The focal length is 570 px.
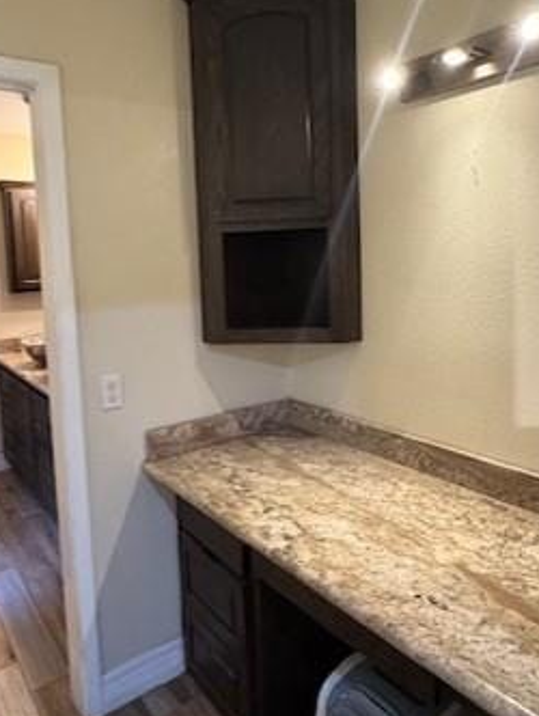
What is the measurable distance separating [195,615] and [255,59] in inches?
76.4

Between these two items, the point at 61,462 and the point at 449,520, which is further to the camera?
the point at 61,462

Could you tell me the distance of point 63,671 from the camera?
7.54 feet

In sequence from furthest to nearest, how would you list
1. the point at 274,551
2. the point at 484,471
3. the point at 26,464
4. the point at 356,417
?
the point at 26,464
the point at 356,417
the point at 484,471
the point at 274,551

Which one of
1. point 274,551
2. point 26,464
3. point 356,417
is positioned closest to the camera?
point 274,551

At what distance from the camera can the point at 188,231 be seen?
6.54 feet

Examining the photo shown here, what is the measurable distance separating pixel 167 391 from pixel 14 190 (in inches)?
110

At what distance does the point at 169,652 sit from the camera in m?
2.23

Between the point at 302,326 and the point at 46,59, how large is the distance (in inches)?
47.8

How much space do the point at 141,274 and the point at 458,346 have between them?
3.46ft

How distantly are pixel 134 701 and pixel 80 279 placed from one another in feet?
4.91

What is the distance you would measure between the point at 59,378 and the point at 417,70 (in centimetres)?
146

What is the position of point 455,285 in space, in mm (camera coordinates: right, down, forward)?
(552, -226, 1702)

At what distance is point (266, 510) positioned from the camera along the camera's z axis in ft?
5.33

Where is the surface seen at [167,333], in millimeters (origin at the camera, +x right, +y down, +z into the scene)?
(-370, -101, 2022)

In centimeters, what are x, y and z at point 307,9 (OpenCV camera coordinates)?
(12, -114, 174)

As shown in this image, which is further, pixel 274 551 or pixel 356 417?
pixel 356 417

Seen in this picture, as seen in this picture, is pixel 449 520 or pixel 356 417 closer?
pixel 449 520

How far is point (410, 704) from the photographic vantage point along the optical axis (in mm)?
1474

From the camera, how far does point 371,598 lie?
1.21 meters

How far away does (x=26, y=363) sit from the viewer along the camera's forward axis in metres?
3.88

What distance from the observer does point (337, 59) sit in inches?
69.1

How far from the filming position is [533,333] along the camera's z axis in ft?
5.04
